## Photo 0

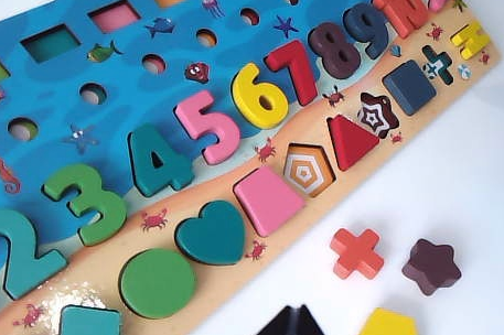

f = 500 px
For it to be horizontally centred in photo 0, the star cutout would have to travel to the left.
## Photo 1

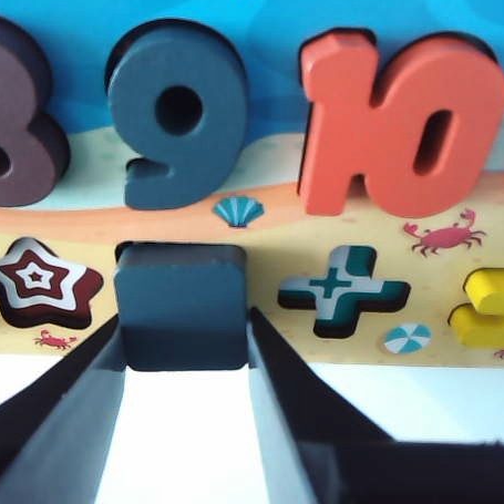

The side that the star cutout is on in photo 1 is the left.
